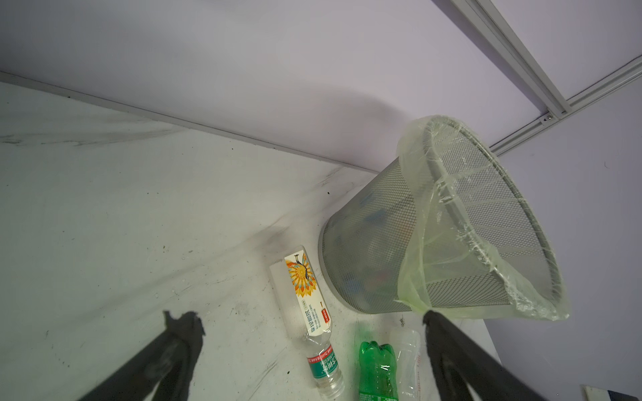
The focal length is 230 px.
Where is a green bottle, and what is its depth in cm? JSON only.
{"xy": [378, 361], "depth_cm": 36.7}
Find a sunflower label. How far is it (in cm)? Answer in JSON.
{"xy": [297, 262], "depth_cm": 35.0}
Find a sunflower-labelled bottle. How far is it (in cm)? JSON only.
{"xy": [306, 316], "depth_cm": 32.7}
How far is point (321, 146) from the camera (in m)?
0.595
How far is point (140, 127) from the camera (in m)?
0.385
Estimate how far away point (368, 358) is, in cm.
37.8
